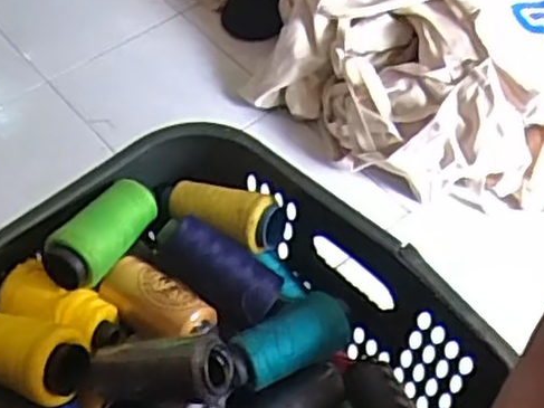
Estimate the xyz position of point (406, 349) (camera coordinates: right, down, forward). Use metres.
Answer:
(0.114, 0.123, 0.664)

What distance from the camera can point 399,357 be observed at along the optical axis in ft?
2.211

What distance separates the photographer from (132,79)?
71.72 inches

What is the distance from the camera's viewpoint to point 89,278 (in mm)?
626

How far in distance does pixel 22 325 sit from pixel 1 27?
141.2 cm

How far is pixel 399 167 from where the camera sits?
1.595 metres

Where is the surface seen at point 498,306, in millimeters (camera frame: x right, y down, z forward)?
(492, 223, 1712)

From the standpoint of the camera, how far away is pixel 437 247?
1726mm

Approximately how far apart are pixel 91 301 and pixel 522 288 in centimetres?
127.5

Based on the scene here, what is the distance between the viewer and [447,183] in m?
1.641

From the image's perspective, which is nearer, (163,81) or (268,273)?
(268,273)

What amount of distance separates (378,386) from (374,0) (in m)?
1.095

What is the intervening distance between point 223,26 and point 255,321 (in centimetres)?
137.9

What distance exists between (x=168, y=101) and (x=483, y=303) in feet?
2.796

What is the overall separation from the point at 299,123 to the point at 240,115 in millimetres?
136

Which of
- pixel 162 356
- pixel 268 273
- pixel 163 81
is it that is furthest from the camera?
pixel 163 81

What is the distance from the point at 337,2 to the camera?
5.273ft

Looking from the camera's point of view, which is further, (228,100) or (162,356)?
(228,100)

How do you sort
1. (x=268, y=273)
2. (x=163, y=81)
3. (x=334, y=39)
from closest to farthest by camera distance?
(x=268, y=273)
(x=334, y=39)
(x=163, y=81)

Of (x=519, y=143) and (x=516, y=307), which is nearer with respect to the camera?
(x=519, y=143)

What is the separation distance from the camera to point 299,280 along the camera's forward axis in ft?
2.426

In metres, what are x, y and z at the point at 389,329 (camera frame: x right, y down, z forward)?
(0.101, 0.108, 0.672)

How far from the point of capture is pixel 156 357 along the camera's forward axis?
1.926 ft
